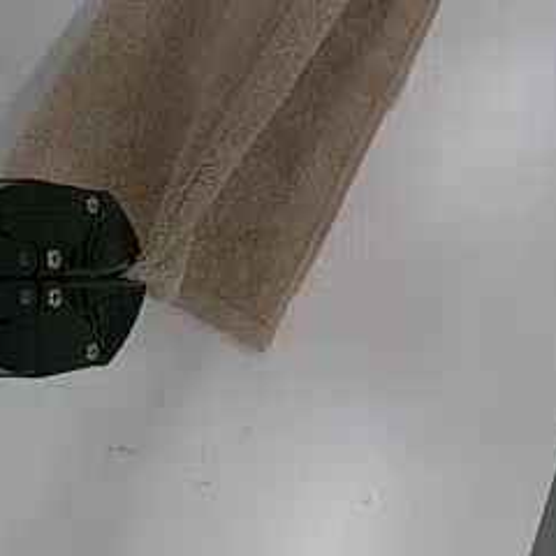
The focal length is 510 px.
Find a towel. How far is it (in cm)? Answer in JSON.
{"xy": [288, 209], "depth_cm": 30.7}
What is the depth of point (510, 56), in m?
0.388
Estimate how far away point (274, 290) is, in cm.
30.5
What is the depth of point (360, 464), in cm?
32.7
